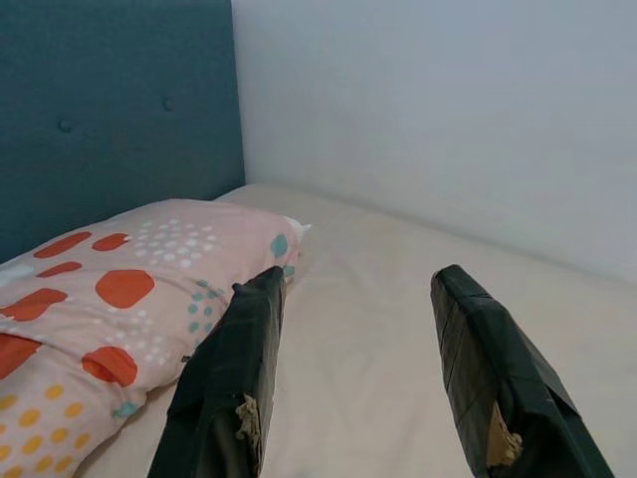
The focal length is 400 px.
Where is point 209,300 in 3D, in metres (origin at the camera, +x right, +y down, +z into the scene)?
(-0.147, 0.087, 0.546)

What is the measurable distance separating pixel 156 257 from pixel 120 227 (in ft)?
0.39

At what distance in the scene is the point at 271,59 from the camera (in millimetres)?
929

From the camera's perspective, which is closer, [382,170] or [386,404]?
[386,404]

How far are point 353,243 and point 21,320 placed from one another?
556mm

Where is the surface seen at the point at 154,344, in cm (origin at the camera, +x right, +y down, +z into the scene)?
(-19.4, 12.9, 48.0)

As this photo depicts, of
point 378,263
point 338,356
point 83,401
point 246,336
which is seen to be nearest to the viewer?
point 246,336

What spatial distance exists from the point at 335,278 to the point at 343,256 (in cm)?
6.6

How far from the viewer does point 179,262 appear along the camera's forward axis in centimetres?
55.2

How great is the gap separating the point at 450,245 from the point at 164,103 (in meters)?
0.65

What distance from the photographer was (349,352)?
1.908ft

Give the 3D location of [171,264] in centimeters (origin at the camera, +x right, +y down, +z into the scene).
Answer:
(-19.8, 3.9, 54.5)

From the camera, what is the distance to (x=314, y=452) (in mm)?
454

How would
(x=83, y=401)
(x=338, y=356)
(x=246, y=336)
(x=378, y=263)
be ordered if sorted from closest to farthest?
(x=246, y=336)
(x=83, y=401)
(x=338, y=356)
(x=378, y=263)

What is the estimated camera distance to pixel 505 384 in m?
0.07

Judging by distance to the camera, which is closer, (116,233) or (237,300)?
(237,300)

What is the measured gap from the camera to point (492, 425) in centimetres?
6.9

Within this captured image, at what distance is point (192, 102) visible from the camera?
88.8 centimetres

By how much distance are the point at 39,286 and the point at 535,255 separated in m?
0.82

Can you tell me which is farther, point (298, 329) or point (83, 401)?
point (298, 329)

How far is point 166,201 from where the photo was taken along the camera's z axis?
0.72m

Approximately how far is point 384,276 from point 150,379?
42.3 cm

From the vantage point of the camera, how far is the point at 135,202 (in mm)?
829
